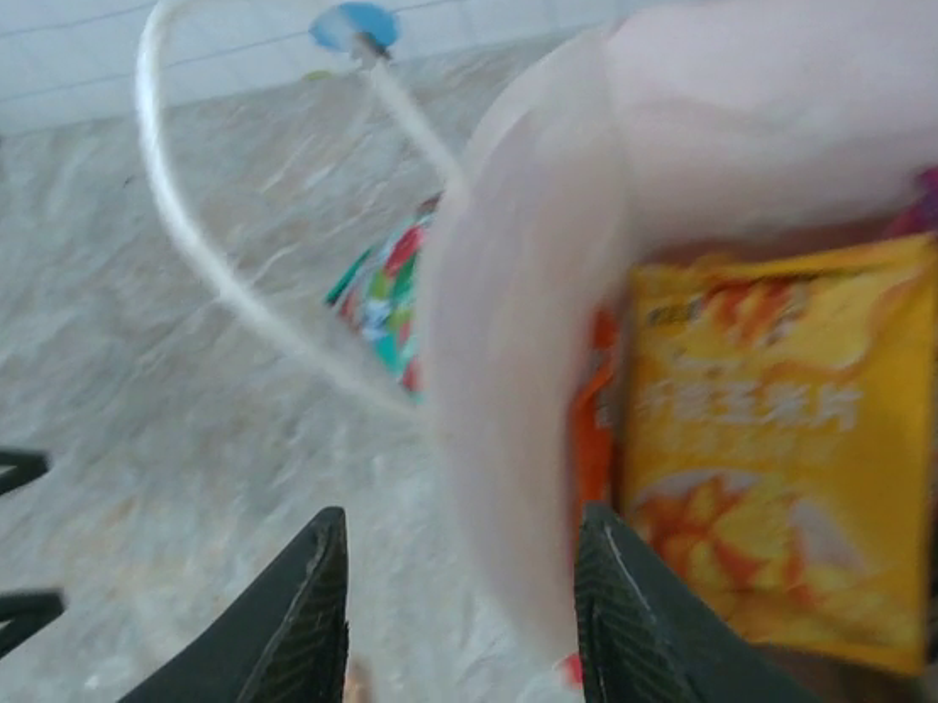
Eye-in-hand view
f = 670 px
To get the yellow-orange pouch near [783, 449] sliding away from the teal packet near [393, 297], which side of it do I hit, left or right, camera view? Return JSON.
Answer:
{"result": "left"}
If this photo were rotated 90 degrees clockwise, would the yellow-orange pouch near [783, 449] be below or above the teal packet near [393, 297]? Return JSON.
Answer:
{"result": "below"}
